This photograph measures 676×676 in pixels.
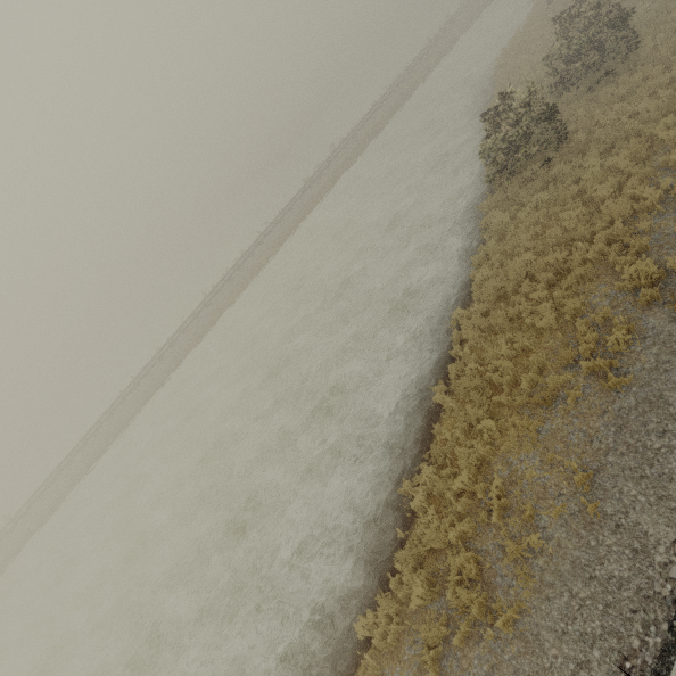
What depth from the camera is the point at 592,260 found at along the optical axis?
990cm

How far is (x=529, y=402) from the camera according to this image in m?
8.75

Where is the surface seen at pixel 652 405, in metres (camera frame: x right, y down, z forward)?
(6.21, 1.33, 7.02)

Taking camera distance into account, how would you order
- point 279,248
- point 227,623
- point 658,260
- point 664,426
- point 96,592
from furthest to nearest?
point 279,248, point 96,592, point 227,623, point 658,260, point 664,426

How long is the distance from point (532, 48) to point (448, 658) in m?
29.3

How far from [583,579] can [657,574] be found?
42.1 inches

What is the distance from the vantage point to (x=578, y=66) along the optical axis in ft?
46.7

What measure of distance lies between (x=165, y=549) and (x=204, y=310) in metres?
19.3

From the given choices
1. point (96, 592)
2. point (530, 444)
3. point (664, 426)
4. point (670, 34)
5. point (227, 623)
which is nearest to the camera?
point (664, 426)

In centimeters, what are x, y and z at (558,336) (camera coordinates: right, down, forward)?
(564, -5, 916)

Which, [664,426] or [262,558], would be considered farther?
[262,558]

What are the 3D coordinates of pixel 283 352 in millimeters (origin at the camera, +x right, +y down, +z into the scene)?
(-2848, 743, 19425)

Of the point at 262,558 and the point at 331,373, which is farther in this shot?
the point at 331,373

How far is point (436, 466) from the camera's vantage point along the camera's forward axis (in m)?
9.14

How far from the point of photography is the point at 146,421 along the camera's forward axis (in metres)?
27.1

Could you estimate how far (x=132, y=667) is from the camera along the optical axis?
1260cm

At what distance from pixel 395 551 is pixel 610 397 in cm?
600

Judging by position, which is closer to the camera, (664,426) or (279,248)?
(664,426)

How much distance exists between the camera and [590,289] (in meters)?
9.56

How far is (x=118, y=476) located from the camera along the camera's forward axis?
24010mm
